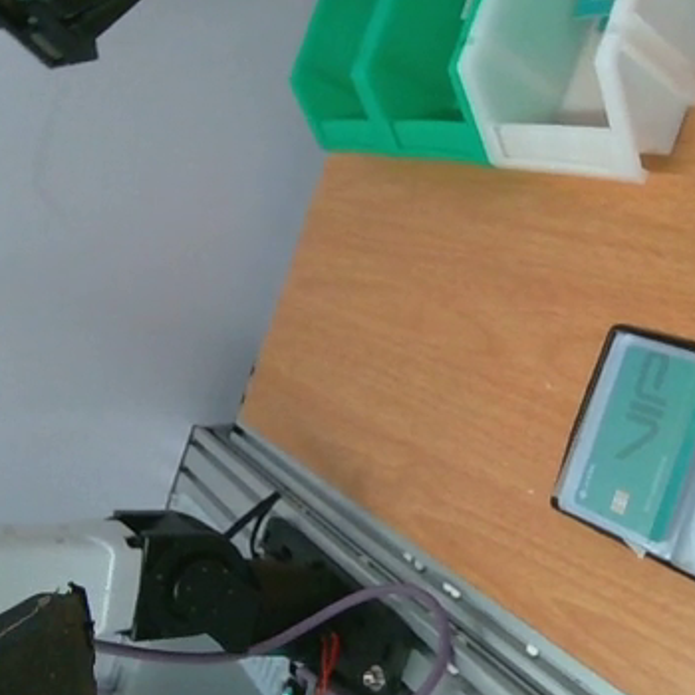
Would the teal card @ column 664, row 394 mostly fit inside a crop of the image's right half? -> Yes
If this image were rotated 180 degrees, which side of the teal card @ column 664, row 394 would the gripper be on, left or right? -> Right
